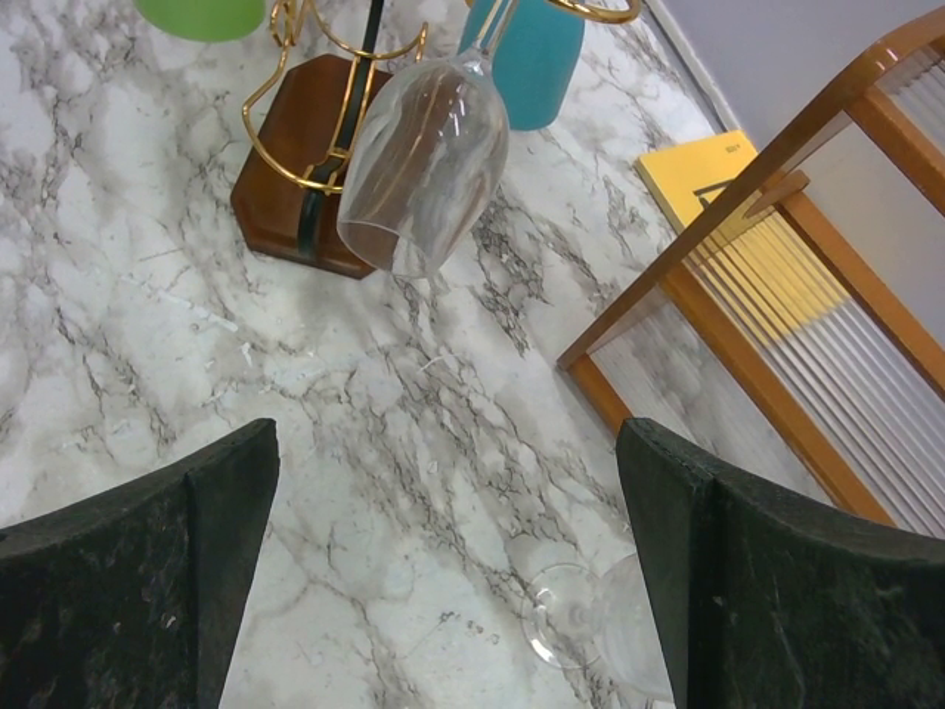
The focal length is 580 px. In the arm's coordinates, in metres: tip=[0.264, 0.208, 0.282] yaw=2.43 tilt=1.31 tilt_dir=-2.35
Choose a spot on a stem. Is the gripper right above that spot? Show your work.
Stem: pixel (493, 28)
Spot straight below the gripper: (359, 545)
Offset right in the picture: about 0.024 m
Offset up in the picture: about 0.191 m
Picture right, in the arm's axes = (cos(yaw), sin(yaw)) = (cos(2.43), sin(2.43)) = (-0.757, 0.653)
Picture up, in the arm's axes = (-sin(yaw), cos(yaw)) = (-0.653, -0.757)
Move = offset right * picture right + offset up * picture up = 0.024 * (-0.757, 0.653) + 0.191 * (-0.653, -0.757) = (-0.143, -0.129) m
Target = tip + move = (0.264, 0.208) + (-0.143, -0.129) = (0.121, 0.079) m
Length of the move = sqrt((-0.143)^2 + (-0.129)^2) = 0.193 m
Lined up (within 0.02 m)? 0.193 >= 0.02, so no
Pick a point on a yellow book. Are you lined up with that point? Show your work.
Yellow book: pixel (765, 310)
Spot straight below the gripper: (359, 545)
Offset right in the picture: about 0.226 m
Offset up in the picture: about 0.126 m
Picture right, in the arm's axes = (cos(yaw), sin(yaw)) = (cos(2.43), sin(2.43)) = (-0.757, 0.653)
Picture up, in the arm's axes = (-sin(yaw), cos(yaw)) = (-0.653, -0.757)
Move = offset right * picture right + offset up * picture up = 0.226 * (-0.757, 0.653) + 0.126 * (-0.653, -0.757) = (-0.253, 0.052) m
Target = tip + move = (0.264, 0.208) + (-0.253, 0.052) = (0.011, 0.260) m
Length of the move = sqrt((-0.253)^2 + 0.052^2) = 0.258 m
Lined up (within 0.02 m)? 0.258 >= 0.02, so no
